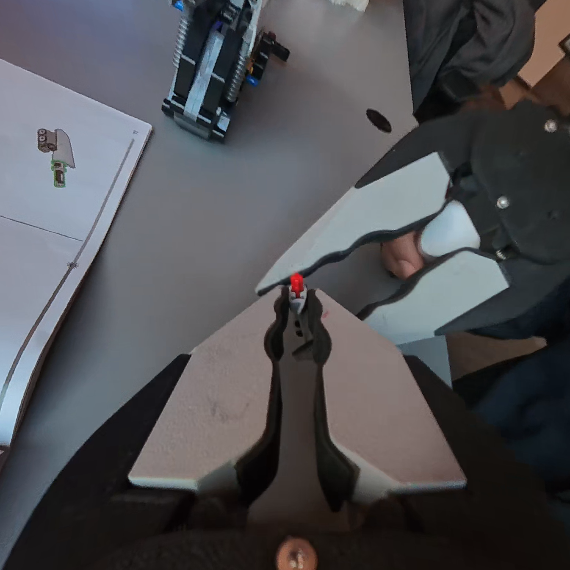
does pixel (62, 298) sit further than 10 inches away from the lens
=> no
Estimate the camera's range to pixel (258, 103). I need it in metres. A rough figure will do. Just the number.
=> 0.30
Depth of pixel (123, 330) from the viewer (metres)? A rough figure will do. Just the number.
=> 0.15
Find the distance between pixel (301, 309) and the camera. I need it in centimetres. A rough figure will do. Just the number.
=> 14
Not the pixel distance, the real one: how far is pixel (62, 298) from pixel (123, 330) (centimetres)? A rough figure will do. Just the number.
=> 3
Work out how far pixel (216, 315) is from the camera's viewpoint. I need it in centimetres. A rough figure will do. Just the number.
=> 18
